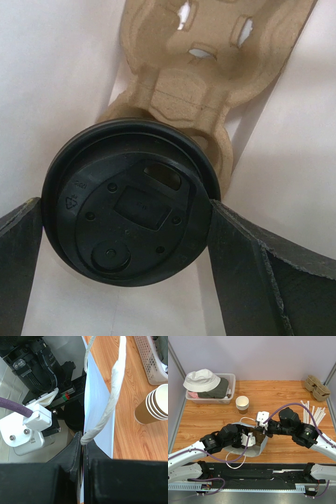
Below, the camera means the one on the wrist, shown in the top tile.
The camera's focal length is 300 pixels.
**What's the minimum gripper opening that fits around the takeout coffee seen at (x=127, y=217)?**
7.9cm.

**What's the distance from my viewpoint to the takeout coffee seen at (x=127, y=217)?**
13.7cm.

